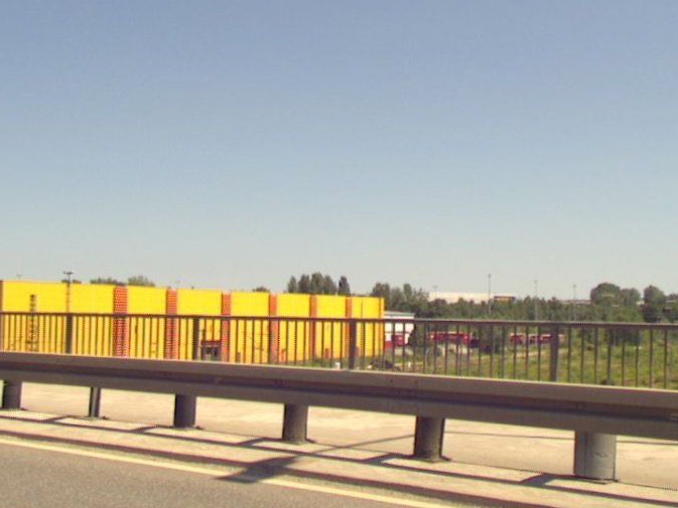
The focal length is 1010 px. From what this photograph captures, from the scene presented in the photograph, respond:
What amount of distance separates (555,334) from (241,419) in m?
3.20

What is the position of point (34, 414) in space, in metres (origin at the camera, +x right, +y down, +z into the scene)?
(-3.16, 1.62, 10.27)

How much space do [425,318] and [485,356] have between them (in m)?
0.77

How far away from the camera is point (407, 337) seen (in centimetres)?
1112

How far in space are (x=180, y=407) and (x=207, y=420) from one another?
4.19 ft

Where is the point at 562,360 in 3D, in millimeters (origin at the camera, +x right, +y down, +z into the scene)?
(2209, 1028, 10052)

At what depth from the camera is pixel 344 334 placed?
37.7 feet

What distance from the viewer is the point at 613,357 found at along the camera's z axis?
31.5 ft

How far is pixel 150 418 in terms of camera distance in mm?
9930

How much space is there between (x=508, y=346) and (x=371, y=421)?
177 centimetres

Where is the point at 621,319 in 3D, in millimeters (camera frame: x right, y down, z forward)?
(2669, 608, 9663)

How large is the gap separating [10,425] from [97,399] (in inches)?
86.1

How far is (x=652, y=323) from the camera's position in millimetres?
9478

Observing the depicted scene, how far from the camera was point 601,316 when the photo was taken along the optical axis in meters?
9.88

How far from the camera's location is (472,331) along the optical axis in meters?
10.7

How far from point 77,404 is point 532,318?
512cm

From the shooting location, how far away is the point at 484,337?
415 inches

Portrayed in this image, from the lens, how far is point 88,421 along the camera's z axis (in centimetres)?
959
